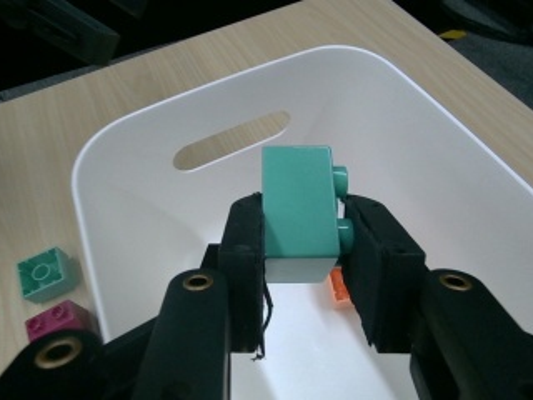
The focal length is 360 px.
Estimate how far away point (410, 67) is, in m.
0.422
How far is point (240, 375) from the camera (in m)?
0.253
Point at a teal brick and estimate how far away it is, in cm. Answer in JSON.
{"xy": [298, 207], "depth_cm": 9.7}
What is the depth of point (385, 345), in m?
0.080
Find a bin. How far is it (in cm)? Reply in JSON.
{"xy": [502, 217], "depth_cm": 17.7}
